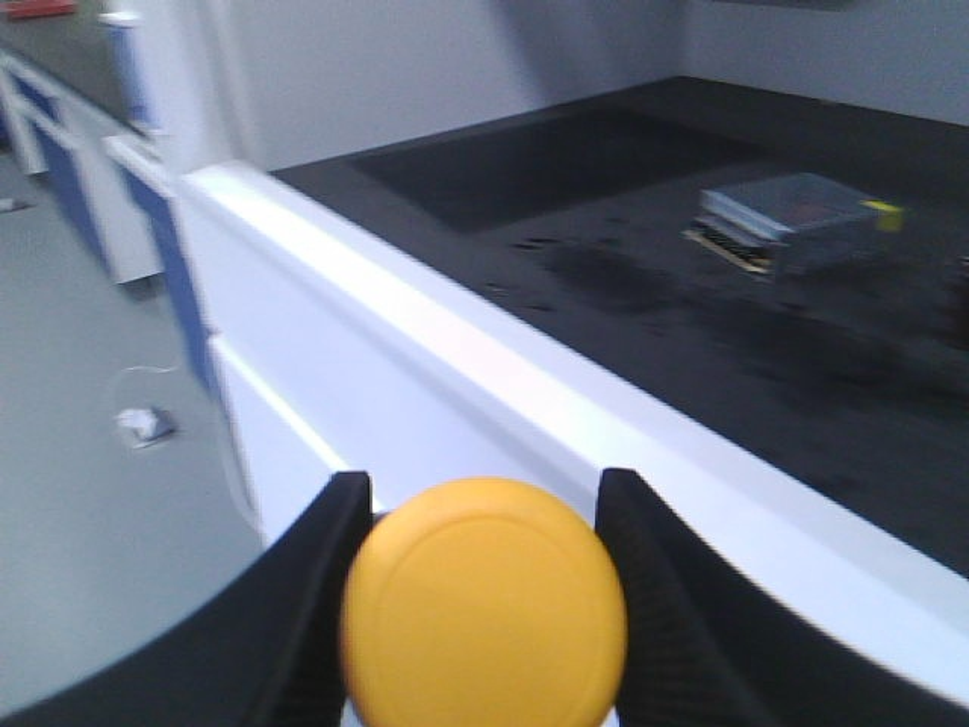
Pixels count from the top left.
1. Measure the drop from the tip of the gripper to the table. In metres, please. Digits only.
0.161
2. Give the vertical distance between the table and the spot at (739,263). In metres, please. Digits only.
0.000
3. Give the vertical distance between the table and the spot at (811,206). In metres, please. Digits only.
0.021
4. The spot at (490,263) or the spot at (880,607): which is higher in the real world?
spot at (880,607)
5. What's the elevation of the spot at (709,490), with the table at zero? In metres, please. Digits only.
0.024
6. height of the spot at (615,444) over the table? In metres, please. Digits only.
0.021
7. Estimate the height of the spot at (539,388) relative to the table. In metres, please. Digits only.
0.019
